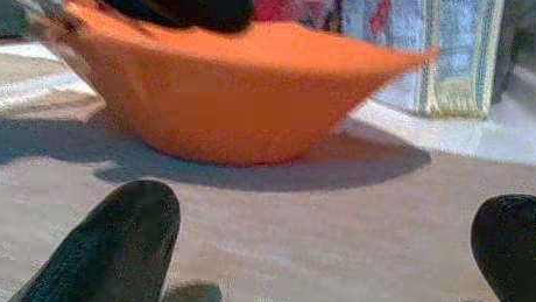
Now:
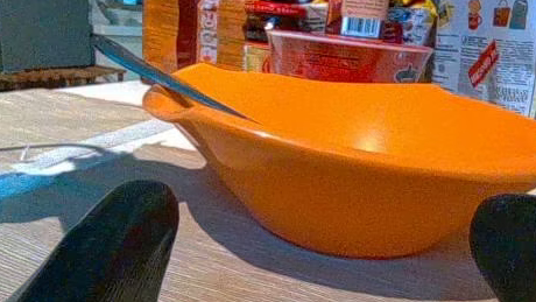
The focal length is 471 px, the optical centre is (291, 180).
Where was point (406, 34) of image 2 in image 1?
out of view
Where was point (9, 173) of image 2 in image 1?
out of view
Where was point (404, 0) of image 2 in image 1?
out of view
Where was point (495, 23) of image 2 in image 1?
out of view
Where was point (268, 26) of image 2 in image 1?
out of view
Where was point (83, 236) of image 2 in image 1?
on the gripper
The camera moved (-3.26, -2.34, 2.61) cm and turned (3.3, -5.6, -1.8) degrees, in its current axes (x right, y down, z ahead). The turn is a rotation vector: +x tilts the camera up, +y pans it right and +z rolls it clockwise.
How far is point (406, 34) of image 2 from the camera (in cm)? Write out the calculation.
In image 1: out of view, so can't triangulate
Depth by eye ~ 43.6 cm
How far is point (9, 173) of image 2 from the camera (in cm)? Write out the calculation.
In image 1: out of view, so can't triangulate
Depth by eye ~ 24.5 cm
